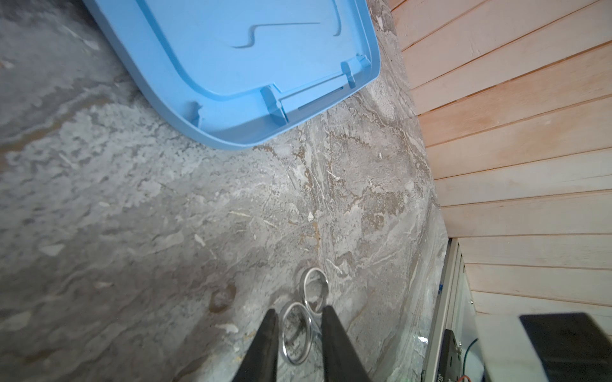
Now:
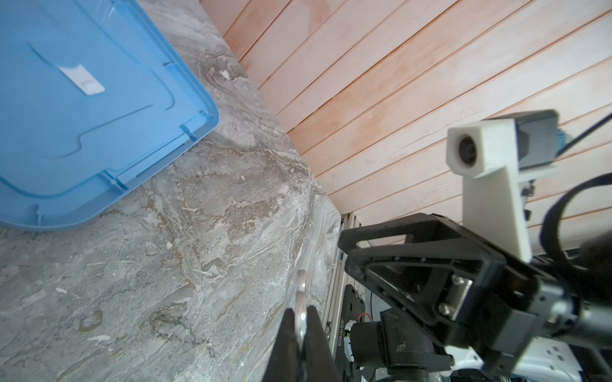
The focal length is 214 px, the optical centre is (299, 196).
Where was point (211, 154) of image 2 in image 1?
[359, 113]
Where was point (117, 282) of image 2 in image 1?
[256, 250]
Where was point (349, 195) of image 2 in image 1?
[462, 217]
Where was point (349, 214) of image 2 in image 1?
[451, 239]
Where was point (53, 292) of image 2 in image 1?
[191, 239]
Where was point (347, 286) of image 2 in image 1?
[446, 331]
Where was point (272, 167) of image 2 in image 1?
[404, 153]
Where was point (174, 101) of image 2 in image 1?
[340, 28]
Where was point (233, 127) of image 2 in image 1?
[379, 89]
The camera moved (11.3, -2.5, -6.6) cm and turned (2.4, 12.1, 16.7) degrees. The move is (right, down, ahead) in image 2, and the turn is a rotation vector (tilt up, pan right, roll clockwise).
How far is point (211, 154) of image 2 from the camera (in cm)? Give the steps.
In image 1: (359, 113)
Lens distortion: small
Without the rotation = (359, 113) rotated by (-2.4, -12.1, -16.7) degrees = (289, 118)
Shift in x = 289 - 211 = 78 px
Pixels from centre = 289 - 299 = -10 px
Depth = (focal length · move right - pixels from centre · move ahead) / shift = (214 · 11.3 - (-10) · (-6.6)) / 78 = (2418.2 - 66) / 78 = 2352.2 / 78 = 30.2 cm
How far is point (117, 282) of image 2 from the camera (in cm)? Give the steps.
In image 1: (256, 250)
Lens distortion: small
Without the rotation = (256, 250) rotated by (-2.4, -12.1, -16.7) degrees = (227, 281)
Shift in x = 227 - 117 = 110 px
Pixels from centre = 227 - 299 = -72 px
Depth = (focal length · move right - pixels from centre · move ahead) / shift = (214 · 11.3 - (-72) · (-6.6)) / 110 = (2418.2 - 475.2) / 110 = 1943 / 110 = 17.7 cm
